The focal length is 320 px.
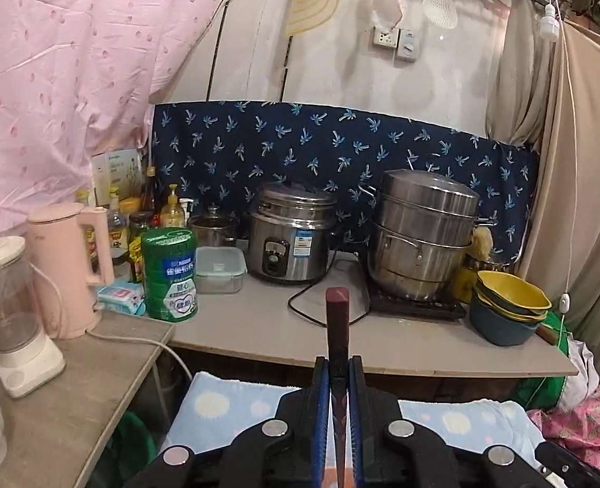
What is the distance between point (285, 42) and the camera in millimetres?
1044

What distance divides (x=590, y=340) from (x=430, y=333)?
0.917m

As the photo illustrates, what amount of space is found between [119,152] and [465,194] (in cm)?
105.8

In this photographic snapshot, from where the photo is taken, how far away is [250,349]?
61.9 centimetres

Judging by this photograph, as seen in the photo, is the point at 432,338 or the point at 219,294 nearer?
the point at 432,338

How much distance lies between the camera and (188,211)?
1106mm

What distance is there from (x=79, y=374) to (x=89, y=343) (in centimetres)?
9.0

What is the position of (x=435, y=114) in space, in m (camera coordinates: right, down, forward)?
(0.497, -0.512, 1.089)

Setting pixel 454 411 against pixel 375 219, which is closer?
pixel 454 411

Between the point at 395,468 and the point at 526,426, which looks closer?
the point at 395,468

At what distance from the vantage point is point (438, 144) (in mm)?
1013

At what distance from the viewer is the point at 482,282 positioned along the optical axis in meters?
0.741

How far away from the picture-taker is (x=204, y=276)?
778mm

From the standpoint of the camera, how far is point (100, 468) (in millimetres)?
447

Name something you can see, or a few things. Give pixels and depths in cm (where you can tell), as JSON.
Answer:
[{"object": "steel steamer pot", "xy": [420, 235], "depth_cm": 74.3}, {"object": "rice cooker", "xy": [292, 240], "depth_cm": 85.4}, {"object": "pink kettle", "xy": [67, 277], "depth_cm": 48.9}, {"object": "dark red chopstick", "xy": [337, 319]}, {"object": "green tin", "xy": [169, 277], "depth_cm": 63.2}, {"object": "blender", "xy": [12, 319]}]

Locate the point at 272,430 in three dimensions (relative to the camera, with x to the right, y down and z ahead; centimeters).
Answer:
(-0.8, 4.7, 7.2)

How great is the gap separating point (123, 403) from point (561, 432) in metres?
1.135

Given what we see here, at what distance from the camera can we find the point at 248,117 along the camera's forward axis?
1039mm
